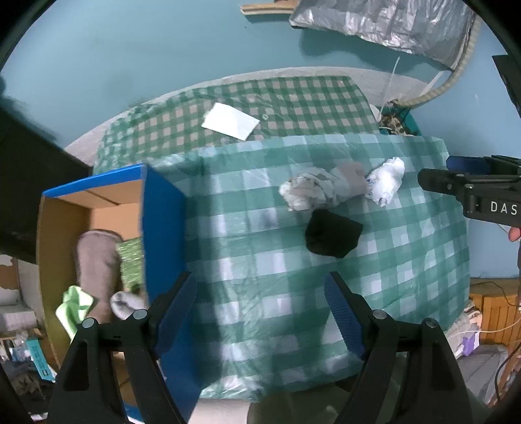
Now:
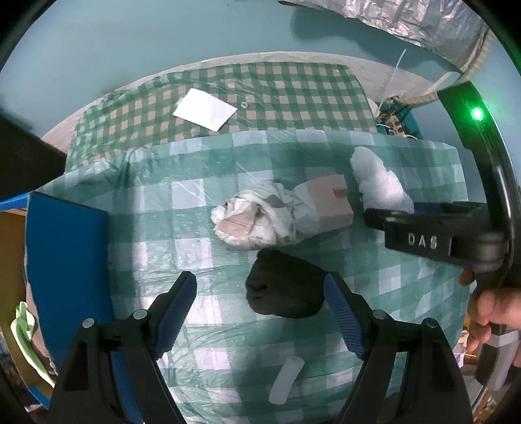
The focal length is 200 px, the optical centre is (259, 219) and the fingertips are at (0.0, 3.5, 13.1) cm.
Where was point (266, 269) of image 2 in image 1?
[321, 220]
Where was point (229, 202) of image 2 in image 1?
[292, 179]
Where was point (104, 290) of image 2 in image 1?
[182, 258]
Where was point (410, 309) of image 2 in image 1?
[420, 260]
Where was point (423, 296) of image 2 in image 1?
[428, 252]
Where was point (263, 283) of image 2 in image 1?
[320, 231]
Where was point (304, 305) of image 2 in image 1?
[347, 243]
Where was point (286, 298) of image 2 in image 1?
[335, 242]
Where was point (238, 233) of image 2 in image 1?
[304, 195]
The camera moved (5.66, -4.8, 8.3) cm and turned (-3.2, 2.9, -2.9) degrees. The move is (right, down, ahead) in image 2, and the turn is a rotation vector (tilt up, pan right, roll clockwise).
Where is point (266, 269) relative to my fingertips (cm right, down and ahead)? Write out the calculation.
Match in image 1: (321, 220)
Lens distortion: small
With the camera's turn undone = (321, 220) rotated by (3.2, -2.9, 2.9) degrees = (310, 212)
Shift in y = 212 - 269 = -57 px
Pixels from centre = 212 - 219 = -7 px
Depth = (focal length * move down - pixels from centre * move ahead) / shift = (200 * (-4.8) - (-7) * 8.3) / (-57) = (-960 - (-58.1)) / (-57) = -901.9 / (-57) = 15.8 cm
Right of the camera ~ 0.5 cm
Down from the camera ~ 4.1 cm
Offset = (right, down, depth) - fingertips = (0.5, 4.1, 15.8) - (0.0, 3.5, 13.1) = (0.5, 0.6, 2.7) cm
Would the fingertips close on that exact spot? no
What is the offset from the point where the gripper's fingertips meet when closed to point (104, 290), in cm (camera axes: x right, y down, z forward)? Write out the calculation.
Match in image 1: (182, 258)
Lens distortion: too large to triangulate
Estimated depth ~ 16.2 cm
Right of the camera ~ -17.2 cm
Down from the camera ~ 7.8 cm
Offset = (right, down, depth) - fingertips = (-17.2, 7.8, 16.2) - (0.0, 3.5, 13.1) = (-17.2, 4.3, 3.1) cm
Would the fingertips close on that exact spot? no
